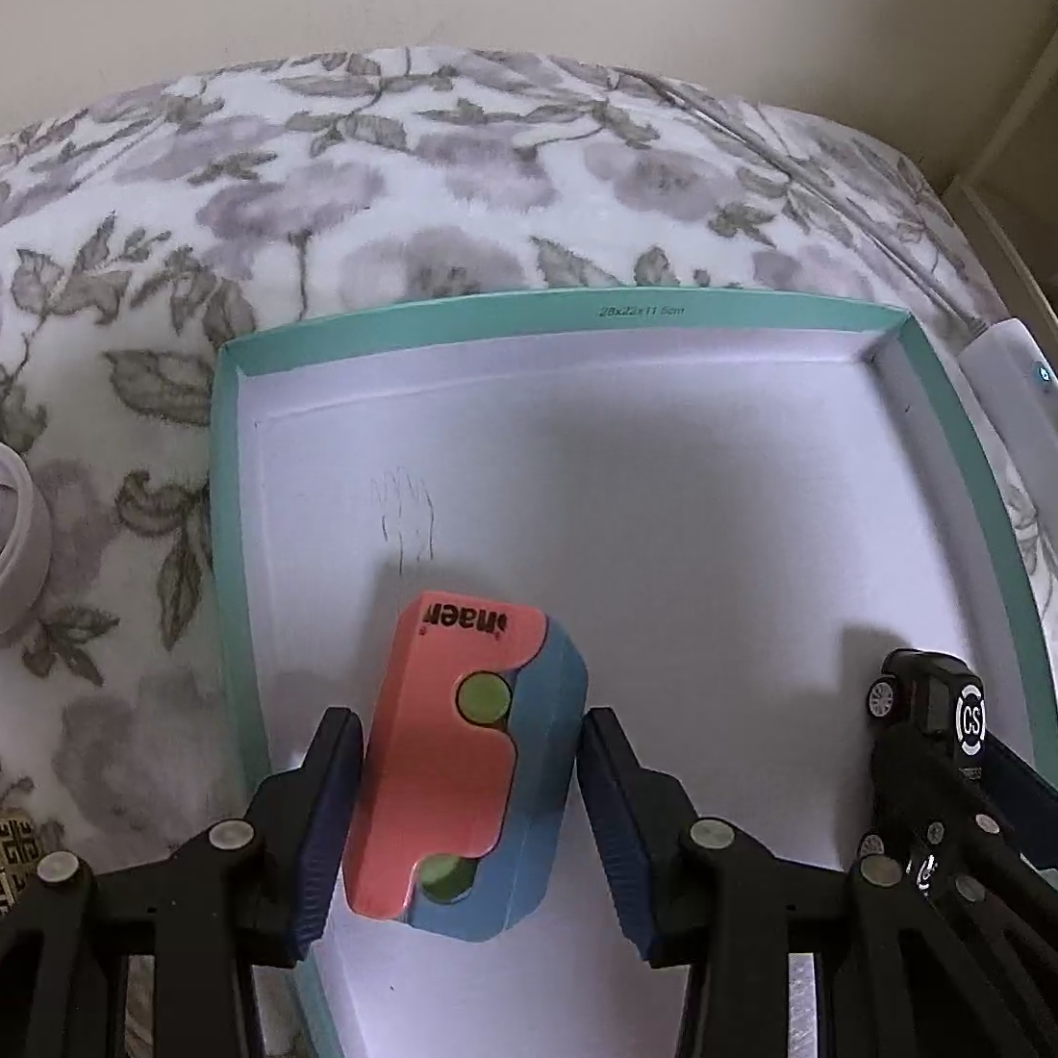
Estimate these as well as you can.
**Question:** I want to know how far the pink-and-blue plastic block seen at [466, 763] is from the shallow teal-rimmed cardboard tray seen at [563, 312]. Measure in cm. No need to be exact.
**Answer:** about 12 cm

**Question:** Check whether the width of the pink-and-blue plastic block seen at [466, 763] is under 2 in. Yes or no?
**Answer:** yes

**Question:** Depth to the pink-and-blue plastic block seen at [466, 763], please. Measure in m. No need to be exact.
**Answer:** about 0.11 m

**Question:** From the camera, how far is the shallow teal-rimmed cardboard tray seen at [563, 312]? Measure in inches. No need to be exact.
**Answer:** about 6 in

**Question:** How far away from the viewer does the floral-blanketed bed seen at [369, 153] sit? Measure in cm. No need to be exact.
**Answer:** about 19 cm

